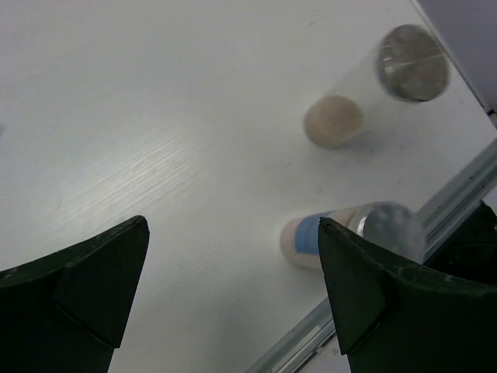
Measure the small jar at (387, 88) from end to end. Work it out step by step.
Real size ≈ 15.7 cm
Opposite edges: (325, 148), (436, 43)
Apparent size = √((436 − 325)² + (148 − 43)²) = 153 px
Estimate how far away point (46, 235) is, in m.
0.29
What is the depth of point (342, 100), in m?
0.31
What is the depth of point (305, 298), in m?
0.35
